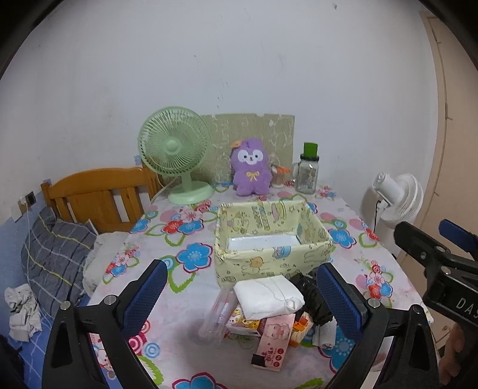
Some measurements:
Is the purple plush toy a place that the pale yellow cartoon-print fabric box located at (257, 217) reaches by moving closer to the camera or farther from the camera?
Answer:
farther
The pale yellow cartoon-print fabric box located at (257, 217) doesn't move. Which way, right or left, does the green fan need to travel in the image to reach it?
Answer:
right
Is a gripper opening of 90 millimetres too small to fit around the purple plush toy?
Answer:
yes
Considering the location of the green fan located at (175, 137), what displacement along the camera's left/right, up/down and forward/back would the purple plush toy located at (249, 159) need to reach it? (in mm) Count right and down and forward as positive.
Answer:
-213, -25, -175
